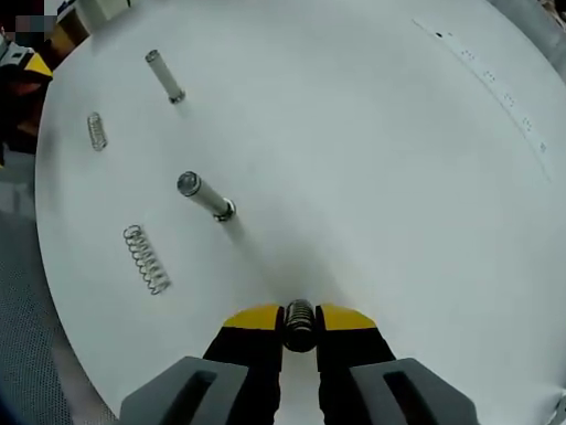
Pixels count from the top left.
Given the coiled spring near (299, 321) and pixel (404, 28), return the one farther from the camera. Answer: Pixel (404, 28).
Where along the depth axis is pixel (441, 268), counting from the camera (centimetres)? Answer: 13.9 centimetres.
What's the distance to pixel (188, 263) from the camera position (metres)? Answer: 0.149 metres.
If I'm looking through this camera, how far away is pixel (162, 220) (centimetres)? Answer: 15.7 centimetres.
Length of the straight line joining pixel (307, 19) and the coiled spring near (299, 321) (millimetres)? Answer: 295 millimetres.
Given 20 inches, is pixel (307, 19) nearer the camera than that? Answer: Yes.
